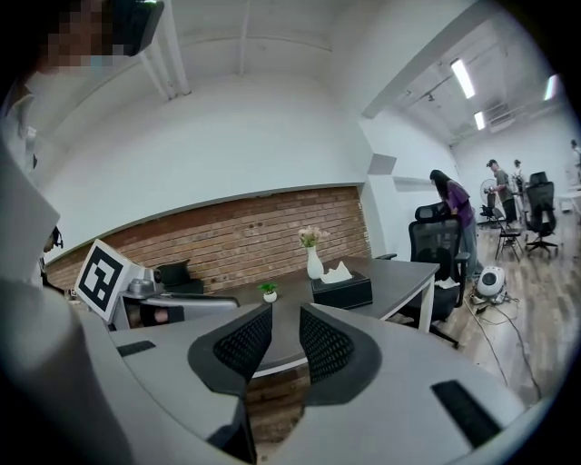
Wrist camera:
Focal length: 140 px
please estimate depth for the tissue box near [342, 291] Maybe 16.4 inches.
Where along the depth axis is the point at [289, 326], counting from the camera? The point at [289, 326] sits about 15.8 inches away.
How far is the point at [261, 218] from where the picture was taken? 41.9 inches.
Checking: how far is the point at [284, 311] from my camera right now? Maybe 20.1 inches.
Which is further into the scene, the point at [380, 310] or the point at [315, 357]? The more distant is the point at [380, 310].
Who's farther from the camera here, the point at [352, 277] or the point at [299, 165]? The point at [299, 165].
